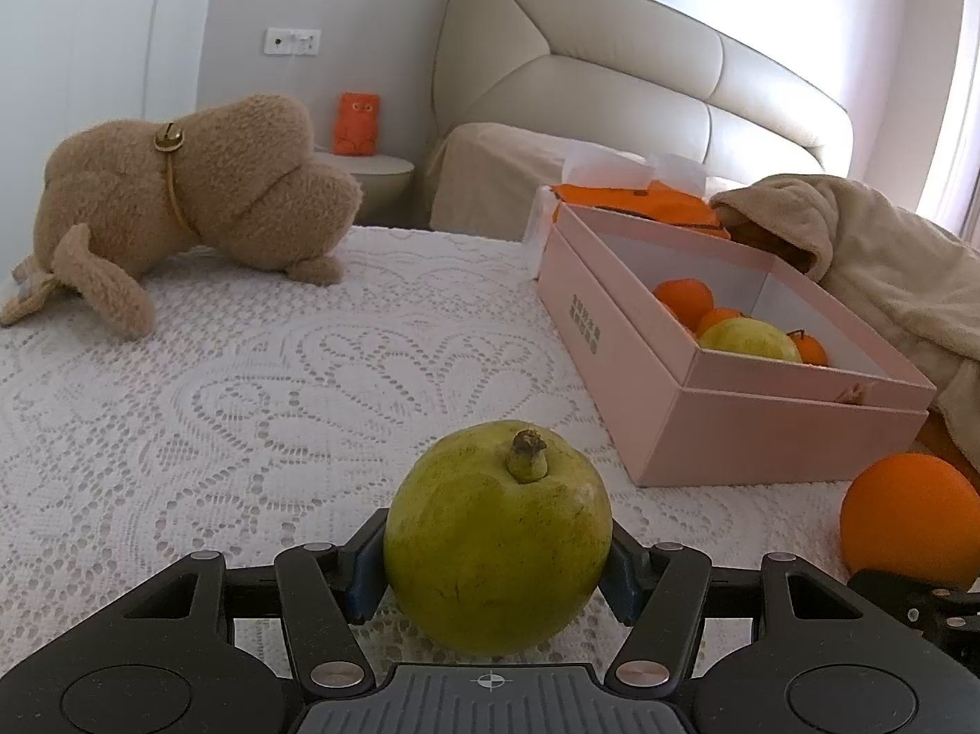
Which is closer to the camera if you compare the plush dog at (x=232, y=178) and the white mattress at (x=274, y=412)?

The white mattress

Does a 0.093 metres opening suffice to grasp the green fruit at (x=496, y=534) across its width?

Yes

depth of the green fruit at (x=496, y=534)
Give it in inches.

3.8 inches

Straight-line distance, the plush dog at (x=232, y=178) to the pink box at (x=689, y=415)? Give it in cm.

26.2 centimetres

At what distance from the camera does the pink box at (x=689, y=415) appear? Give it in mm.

188 millimetres

